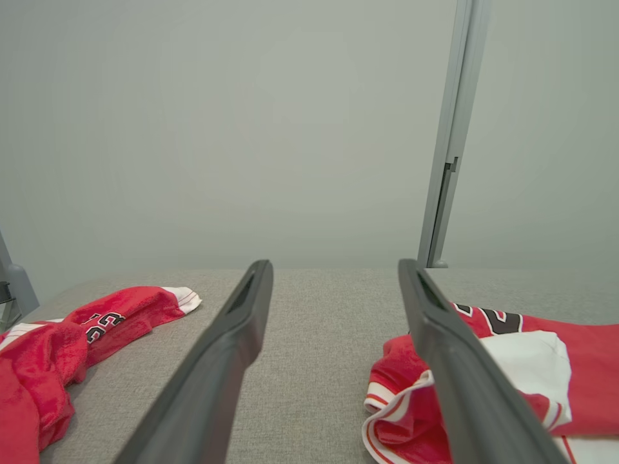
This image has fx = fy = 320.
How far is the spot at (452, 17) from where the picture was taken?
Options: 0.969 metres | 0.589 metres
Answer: 0.589 metres
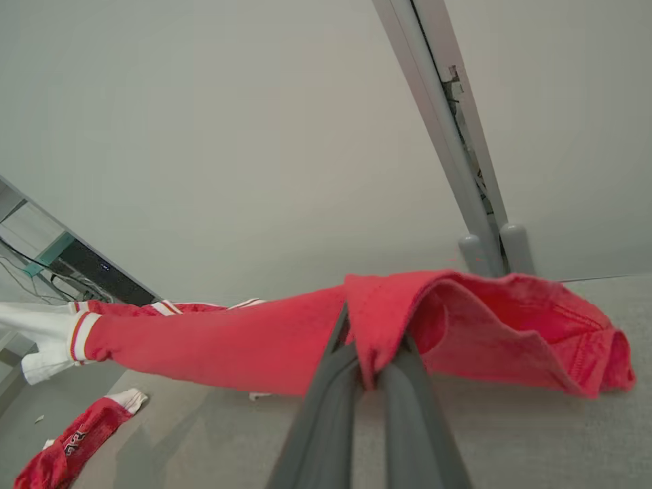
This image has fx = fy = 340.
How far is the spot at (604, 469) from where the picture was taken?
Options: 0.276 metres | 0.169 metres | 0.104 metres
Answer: 0.169 metres
